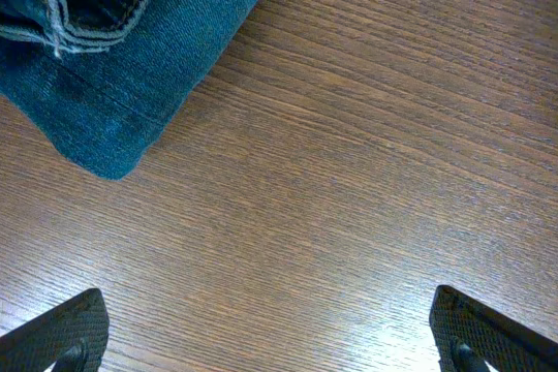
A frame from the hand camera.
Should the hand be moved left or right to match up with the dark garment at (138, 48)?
left
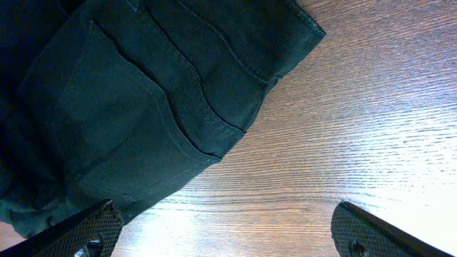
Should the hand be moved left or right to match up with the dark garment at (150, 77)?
left
